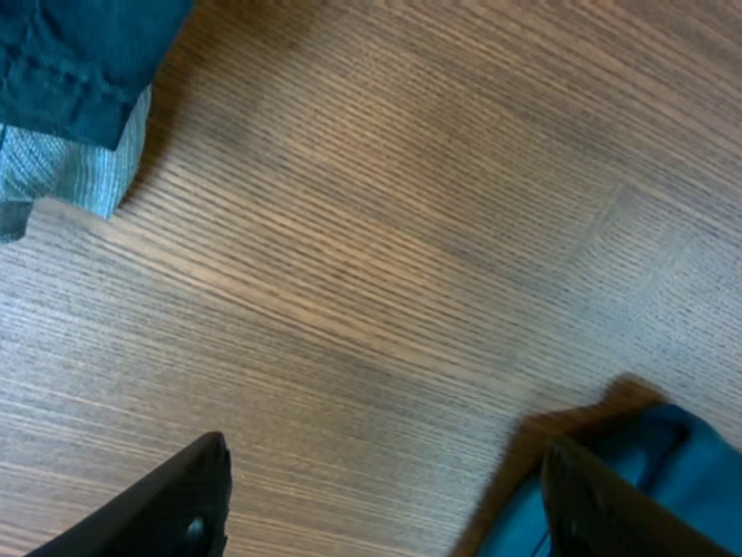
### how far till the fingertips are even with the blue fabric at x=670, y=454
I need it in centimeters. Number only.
9.2

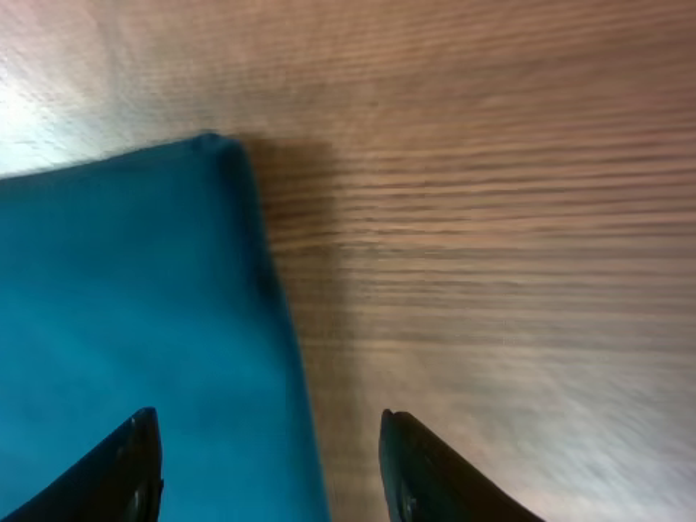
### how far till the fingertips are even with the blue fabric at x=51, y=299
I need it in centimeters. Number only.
8.0

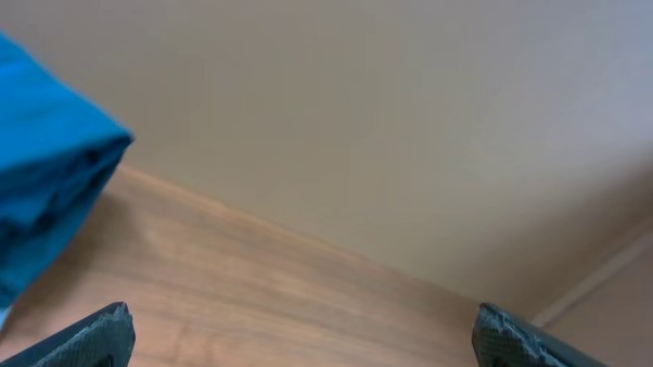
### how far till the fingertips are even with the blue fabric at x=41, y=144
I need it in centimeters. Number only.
21.6

